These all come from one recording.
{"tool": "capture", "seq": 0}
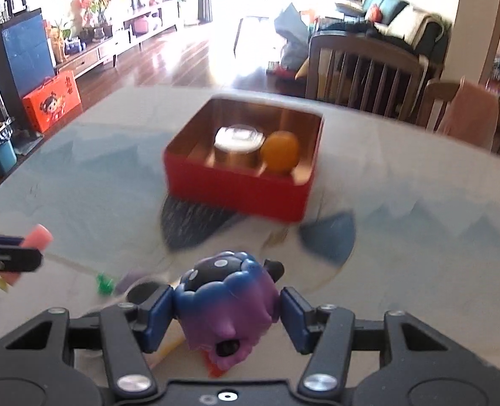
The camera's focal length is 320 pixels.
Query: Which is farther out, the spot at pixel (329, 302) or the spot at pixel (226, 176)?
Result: The spot at pixel (226, 176).
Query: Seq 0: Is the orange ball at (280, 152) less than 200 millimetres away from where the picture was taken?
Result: No.
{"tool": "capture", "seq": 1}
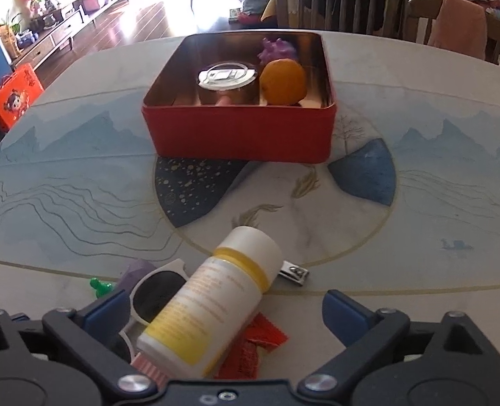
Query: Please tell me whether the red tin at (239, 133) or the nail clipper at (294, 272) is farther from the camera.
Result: The red tin.
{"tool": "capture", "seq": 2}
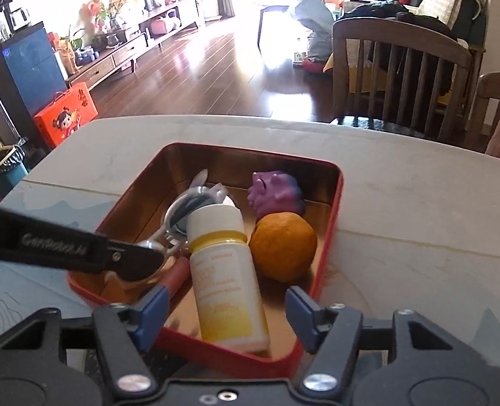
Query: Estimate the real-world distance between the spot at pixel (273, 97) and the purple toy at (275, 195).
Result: ~1999 millimetres.
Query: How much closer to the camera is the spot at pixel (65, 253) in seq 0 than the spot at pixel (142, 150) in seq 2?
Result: 101 millimetres.
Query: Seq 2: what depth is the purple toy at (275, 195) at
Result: ~263 millimetres.
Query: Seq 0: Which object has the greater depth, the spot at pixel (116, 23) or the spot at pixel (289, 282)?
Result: The spot at pixel (116, 23).
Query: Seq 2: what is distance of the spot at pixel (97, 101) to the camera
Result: ~2431 millimetres.
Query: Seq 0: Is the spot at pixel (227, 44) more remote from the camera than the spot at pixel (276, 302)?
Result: Yes.
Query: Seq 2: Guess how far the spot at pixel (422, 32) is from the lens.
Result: ~753 millimetres.
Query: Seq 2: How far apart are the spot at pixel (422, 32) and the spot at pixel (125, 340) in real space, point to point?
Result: ~1044 millimetres.
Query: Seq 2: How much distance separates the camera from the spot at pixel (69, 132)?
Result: ~1978 millimetres.
